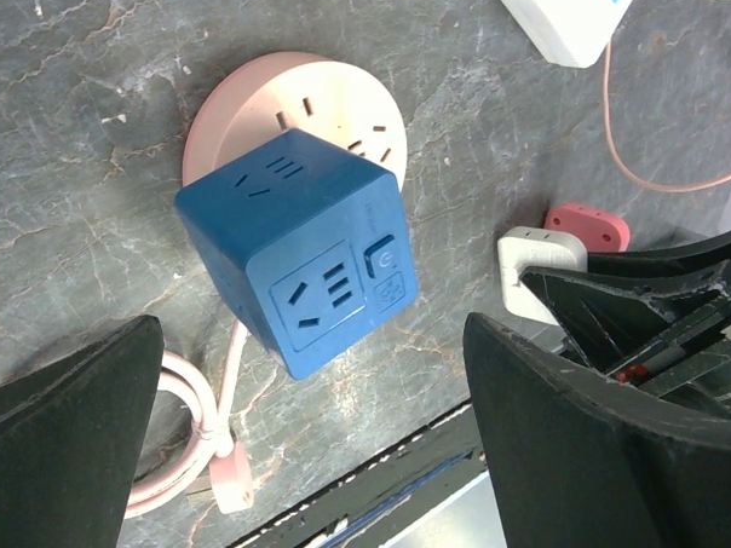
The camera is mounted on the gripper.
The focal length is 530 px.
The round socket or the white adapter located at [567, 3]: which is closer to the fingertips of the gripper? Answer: The round socket.
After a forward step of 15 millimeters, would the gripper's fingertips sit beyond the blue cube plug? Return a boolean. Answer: False
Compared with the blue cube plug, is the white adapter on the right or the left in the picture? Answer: Right.
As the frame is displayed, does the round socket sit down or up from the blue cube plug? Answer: Up.
